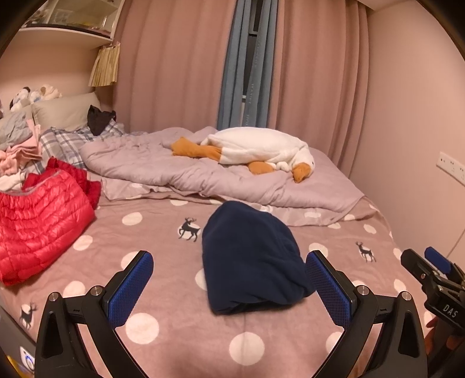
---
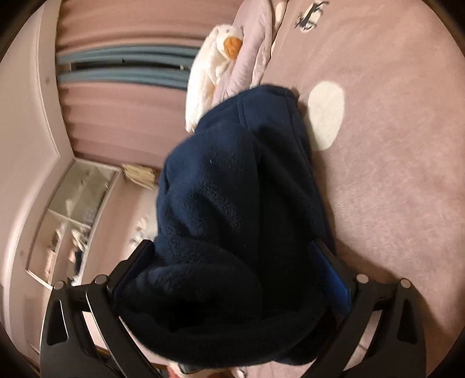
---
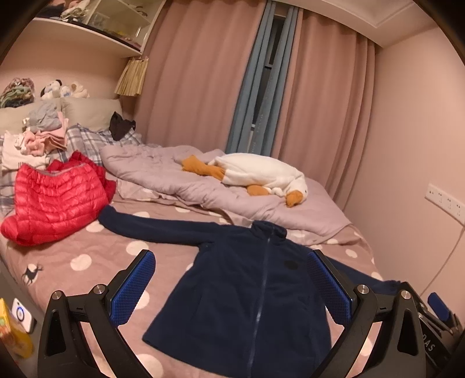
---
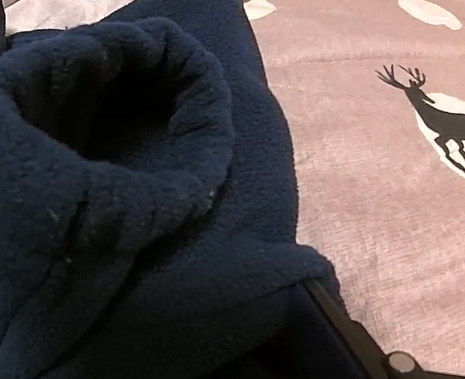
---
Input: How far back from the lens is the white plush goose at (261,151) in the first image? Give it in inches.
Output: Approximately 32.6 inches
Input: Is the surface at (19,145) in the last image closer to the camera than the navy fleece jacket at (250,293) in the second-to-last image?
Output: Yes
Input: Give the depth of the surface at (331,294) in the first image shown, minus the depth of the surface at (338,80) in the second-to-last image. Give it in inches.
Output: -42.1 inches
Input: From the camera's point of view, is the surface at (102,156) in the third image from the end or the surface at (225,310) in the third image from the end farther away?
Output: The surface at (102,156) in the third image from the end
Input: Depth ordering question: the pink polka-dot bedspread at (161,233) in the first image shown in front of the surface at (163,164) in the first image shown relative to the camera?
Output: Yes
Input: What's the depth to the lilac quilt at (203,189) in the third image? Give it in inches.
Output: Approximately 31.8 inches
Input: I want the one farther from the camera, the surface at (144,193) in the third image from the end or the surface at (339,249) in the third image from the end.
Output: The surface at (144,193) in the third image from the end
